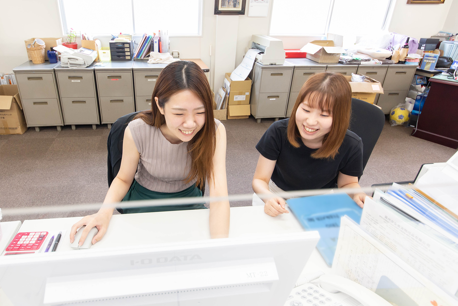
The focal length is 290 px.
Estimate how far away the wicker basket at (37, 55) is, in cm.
303.5
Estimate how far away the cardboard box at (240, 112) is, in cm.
369.9
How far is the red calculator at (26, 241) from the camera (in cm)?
86.6
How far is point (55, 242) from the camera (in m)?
0.871
